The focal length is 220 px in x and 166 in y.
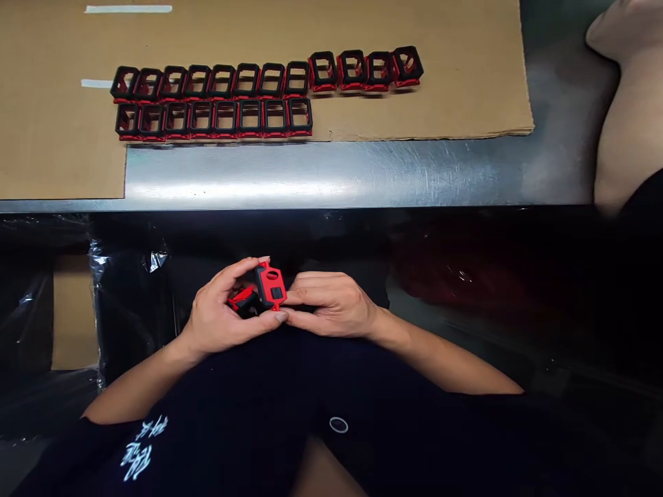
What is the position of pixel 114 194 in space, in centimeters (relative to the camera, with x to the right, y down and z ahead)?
(-27.7, -9.6, 21.3)

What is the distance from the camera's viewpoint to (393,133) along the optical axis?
330 millimetres

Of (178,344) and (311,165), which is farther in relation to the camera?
(311,165)

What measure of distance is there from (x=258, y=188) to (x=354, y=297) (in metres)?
0.209

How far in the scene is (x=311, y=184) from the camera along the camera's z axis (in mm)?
296

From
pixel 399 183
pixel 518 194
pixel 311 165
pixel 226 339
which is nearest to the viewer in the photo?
pixel 226 339

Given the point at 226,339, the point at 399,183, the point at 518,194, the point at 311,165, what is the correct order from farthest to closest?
the point at 518,194, the point at 399,183, the point at 311,165, the point at 226,339

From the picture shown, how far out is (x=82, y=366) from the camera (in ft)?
1.567

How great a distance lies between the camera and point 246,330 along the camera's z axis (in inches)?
7.59

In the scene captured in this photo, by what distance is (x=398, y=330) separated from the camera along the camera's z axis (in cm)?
26.9

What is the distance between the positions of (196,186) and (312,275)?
215mm

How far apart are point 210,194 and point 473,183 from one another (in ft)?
1.150

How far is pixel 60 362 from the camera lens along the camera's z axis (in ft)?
1.454

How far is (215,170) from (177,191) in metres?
0.064

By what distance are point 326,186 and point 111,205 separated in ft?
0.954

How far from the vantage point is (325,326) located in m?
0.225

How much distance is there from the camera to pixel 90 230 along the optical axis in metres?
0.277

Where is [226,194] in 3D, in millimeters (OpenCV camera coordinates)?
(-134, -96, 261)

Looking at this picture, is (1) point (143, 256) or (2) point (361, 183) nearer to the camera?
(2) point (361, 183)

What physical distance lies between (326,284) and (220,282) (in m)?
0.106

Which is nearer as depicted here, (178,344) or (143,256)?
(178,344)

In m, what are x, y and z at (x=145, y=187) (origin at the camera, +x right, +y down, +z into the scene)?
(-0.241, -0.109, 0.228)

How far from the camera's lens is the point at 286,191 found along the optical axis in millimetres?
286
